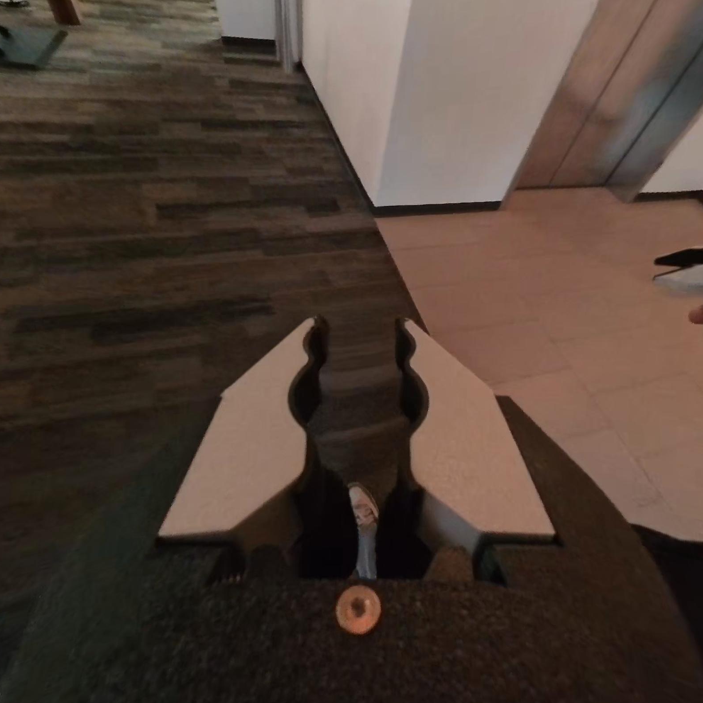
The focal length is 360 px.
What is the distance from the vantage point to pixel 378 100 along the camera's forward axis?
1.849 metres

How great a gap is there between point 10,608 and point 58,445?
0.464 metres

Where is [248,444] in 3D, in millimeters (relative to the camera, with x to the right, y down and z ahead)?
(-23, 21, 81)

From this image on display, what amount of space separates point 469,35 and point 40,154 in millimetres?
2406

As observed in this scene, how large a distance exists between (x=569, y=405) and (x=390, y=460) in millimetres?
866

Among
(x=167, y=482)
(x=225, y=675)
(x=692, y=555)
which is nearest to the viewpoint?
(x=225, y=675)

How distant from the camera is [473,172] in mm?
2106

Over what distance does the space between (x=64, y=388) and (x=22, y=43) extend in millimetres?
3335

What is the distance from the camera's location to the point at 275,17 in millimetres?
3210

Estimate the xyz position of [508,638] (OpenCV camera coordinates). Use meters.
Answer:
(0.021, 0.038, 0.045)

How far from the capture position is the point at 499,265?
6.760 feet

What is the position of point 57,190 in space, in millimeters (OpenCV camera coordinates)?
(-1579, -866, 2015)

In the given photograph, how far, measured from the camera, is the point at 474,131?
1.902 meters

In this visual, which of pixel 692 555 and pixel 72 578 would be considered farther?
pixel 692 555

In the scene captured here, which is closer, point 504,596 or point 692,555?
point 504,596

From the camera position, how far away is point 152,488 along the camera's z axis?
0.235 ft

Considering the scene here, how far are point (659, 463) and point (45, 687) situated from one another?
194.7 centimetres

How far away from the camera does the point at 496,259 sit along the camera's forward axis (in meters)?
2.080

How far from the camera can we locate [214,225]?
78.45 inches

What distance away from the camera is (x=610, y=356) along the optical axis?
5.690ft

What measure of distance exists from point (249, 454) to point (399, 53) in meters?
1.991

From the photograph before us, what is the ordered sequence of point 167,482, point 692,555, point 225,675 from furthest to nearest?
point 692,555 > point 167,482 > point 225,675
